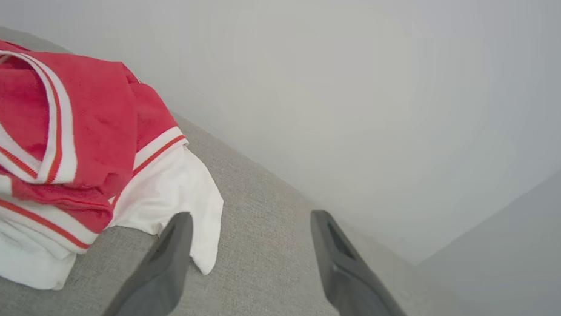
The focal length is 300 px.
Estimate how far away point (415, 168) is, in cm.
64.0
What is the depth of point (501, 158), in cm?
61.7
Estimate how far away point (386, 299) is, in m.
0.07
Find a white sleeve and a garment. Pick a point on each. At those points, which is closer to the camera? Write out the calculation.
White sleeve: at (172, 188), depth ≈ 24.9 cm
Garment: at (42, 143), depth ≈ 16.6 cm
Compare the depths: 16.6 < 24.9
Answer: garment
